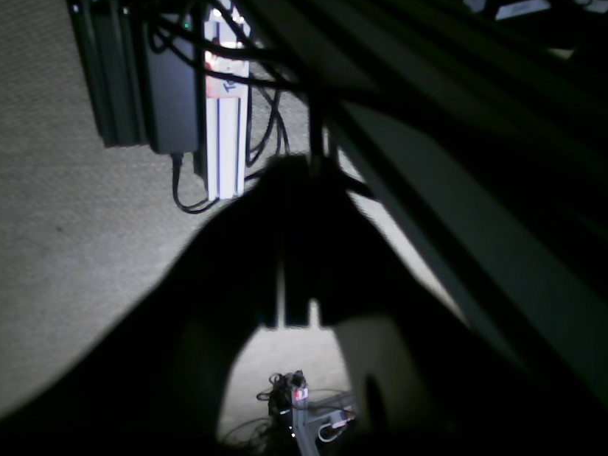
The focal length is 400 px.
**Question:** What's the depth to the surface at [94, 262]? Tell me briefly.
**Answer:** 77.9 centimeters, roughly.

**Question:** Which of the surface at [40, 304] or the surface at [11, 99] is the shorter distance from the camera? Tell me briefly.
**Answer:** Looks like the surface at [11, 99].

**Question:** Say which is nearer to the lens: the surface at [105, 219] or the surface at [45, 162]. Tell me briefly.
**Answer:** The surface at [45, 162] is closer.

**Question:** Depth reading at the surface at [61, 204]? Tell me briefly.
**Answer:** The surface at [61, 204] sits about 66.7 centimeters away.

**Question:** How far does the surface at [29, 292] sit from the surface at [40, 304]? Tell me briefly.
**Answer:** I get 4.5 centimeters.

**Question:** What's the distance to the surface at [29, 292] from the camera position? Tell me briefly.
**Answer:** 77.5 centimeters or so.

